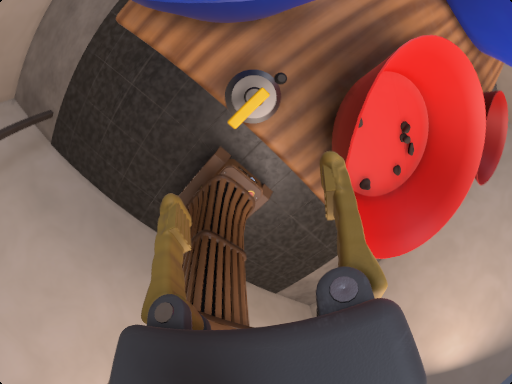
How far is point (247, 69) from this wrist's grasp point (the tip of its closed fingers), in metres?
0.261

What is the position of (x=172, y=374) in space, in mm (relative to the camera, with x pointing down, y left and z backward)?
(45, 20, -28)

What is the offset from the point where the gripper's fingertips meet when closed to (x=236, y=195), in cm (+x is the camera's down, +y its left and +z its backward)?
(2.2, 10.4, -93.0)

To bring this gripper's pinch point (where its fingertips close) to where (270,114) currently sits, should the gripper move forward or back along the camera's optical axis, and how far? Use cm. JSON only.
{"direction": "forward", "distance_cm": 19.0}

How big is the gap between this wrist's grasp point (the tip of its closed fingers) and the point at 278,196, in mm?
1282

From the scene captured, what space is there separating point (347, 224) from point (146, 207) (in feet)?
5.175

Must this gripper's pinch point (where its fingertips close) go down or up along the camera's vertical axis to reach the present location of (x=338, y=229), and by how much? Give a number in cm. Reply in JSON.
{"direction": "down", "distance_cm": 1.8}

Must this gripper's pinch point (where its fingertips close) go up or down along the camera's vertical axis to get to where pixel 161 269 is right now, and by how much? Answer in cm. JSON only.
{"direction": "down", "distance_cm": 3.9}

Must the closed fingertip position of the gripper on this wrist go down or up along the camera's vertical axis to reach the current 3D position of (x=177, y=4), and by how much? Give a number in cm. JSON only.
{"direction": "up", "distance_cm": 19.0}

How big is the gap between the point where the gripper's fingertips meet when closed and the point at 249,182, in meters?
0.973

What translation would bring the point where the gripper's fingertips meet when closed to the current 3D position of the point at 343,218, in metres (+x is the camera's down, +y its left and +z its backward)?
(0.014, -0.042, 0.059)

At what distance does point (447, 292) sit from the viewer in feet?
3.697

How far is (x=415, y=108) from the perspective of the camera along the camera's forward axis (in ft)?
1.065

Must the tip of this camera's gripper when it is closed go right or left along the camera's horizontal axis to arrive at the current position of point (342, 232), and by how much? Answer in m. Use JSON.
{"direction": "right", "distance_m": 0.040}

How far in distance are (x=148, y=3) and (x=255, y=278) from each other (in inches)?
83.99

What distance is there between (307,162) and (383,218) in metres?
0.239

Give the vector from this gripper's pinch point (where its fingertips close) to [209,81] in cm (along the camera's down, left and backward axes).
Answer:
(-19.2, 7.7, -15.7)

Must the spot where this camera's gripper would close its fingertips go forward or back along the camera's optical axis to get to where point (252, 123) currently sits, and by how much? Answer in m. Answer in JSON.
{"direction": "forward", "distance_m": 0.205}

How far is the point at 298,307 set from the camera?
2.250 metres

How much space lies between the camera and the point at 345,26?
0.244 meters
